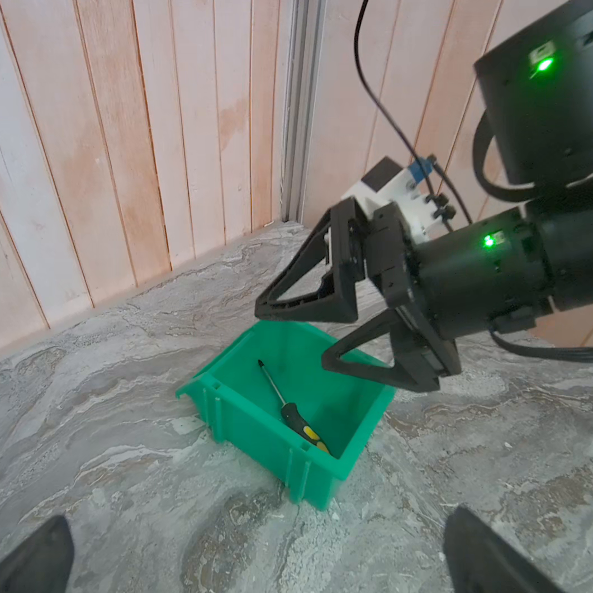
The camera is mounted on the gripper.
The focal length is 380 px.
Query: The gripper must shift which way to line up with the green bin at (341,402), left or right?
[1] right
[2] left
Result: 1
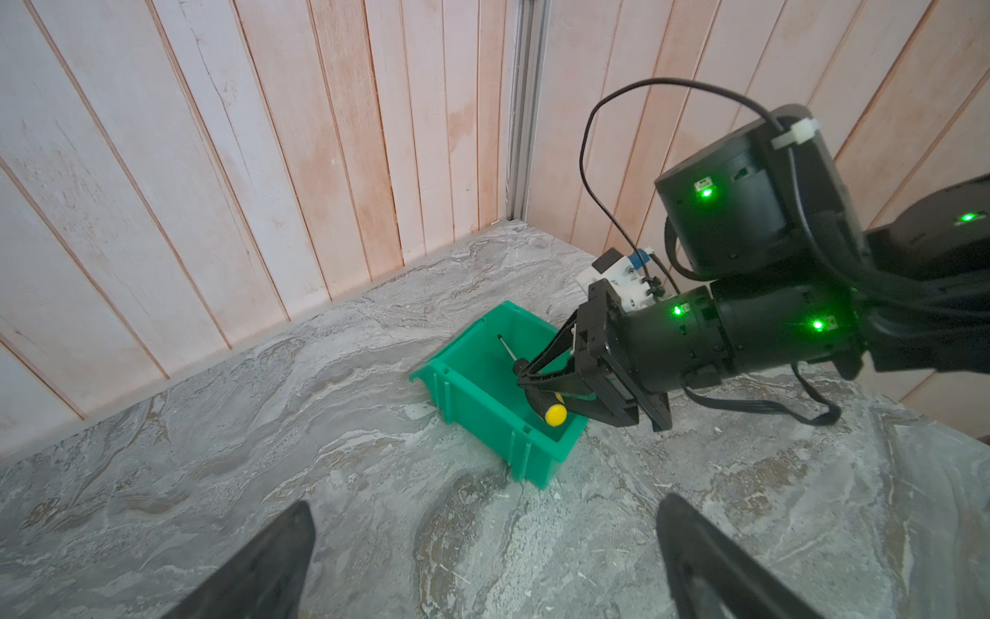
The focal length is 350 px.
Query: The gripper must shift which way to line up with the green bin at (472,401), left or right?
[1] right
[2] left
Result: 2
